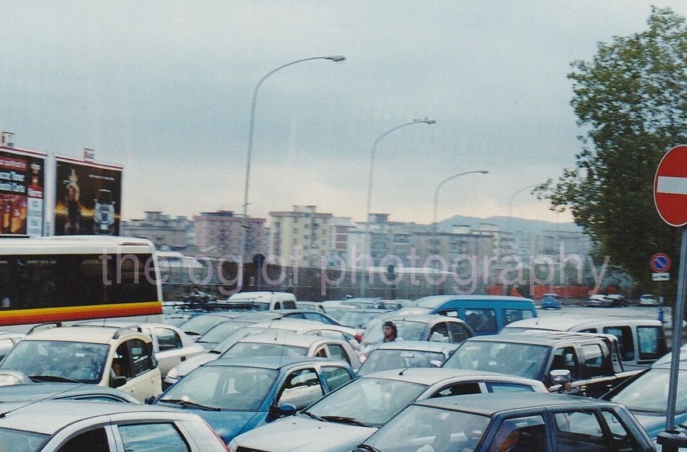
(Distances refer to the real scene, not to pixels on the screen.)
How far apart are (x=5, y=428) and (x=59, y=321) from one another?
55.4 ft

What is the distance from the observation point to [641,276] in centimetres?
2683

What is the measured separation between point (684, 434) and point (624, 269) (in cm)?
2070

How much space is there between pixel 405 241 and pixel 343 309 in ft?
86.9

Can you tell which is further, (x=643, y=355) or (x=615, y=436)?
(x=643, y=355)

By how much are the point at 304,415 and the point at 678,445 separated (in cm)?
498

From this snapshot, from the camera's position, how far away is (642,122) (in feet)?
79.0

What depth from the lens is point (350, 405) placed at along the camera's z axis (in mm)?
10507

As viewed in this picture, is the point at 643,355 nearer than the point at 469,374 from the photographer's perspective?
No

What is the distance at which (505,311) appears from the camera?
24860mm

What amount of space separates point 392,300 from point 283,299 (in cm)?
2041

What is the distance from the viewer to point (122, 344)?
1306 centimetres

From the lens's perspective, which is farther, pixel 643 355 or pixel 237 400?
pixel 643 355

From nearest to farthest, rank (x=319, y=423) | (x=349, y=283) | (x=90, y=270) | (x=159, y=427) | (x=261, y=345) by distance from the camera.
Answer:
1. (x=159, y=427)
2. (x=319, y=423)
3. (x=261, y=345)
4. (x=90, y=270)
5. (x=349, y=283)

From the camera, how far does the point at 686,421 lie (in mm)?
10547

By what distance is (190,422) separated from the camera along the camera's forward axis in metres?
6.82

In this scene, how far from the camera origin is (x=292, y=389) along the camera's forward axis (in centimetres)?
1157

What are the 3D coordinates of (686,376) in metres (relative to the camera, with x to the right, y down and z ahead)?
(4.46, 1.96, 12.40)

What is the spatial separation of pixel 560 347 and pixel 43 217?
89.0ft

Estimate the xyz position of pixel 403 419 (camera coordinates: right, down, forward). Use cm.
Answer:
(54, 174, 859)

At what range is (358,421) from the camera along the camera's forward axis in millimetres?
10188

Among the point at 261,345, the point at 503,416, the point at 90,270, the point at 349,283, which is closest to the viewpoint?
the point at 503,416

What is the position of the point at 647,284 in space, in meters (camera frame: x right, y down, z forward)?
(9.66, 1.85, 30.38)
